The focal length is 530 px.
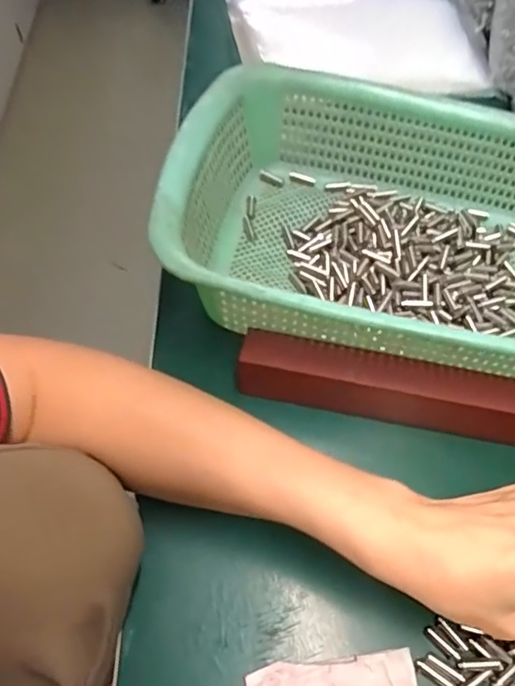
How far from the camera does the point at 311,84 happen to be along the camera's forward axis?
1.359 ft

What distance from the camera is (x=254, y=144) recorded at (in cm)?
44.1

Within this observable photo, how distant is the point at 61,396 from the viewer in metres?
0.266

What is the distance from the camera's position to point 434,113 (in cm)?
40.5

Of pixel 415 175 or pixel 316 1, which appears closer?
pixel 415 175

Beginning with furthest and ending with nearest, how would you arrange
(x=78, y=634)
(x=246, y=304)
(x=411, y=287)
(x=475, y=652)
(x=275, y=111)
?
(x=275, y=111) → (x=411, y=287) → (x=246, y=304) → (x=475, y=652) → (x=78, y=634)

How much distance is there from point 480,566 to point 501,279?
0.767 feet

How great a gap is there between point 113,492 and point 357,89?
0.330 meters

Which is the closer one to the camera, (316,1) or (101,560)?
(101,560)

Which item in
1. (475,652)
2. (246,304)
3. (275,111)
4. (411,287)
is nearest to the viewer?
(475,652)

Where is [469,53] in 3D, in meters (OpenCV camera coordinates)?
(0.237, -0.310, 0.613)

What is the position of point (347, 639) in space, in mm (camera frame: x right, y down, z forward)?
(47, 156, 255)

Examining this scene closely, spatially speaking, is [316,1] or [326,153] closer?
[326,153]

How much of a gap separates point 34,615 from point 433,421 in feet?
0.780

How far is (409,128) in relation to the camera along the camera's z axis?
0.416 m

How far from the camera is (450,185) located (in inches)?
17.13

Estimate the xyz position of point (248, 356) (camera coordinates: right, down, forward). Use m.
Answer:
(-0.003, 0.010, 0.313)

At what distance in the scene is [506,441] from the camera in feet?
1.043

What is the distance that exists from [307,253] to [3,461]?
0.253 meters

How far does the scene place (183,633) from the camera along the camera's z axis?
10.06 inches

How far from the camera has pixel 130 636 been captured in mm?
254

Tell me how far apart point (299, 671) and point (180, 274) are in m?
0.210

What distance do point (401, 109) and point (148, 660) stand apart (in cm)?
39.5
